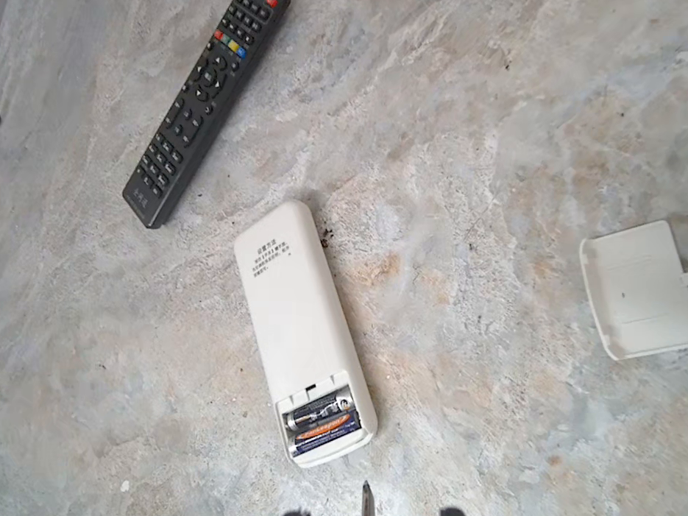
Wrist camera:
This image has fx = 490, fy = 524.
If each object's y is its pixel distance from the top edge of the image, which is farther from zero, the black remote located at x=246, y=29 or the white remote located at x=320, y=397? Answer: The white remote
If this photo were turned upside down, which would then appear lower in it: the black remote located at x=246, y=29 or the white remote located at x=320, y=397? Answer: The black remote
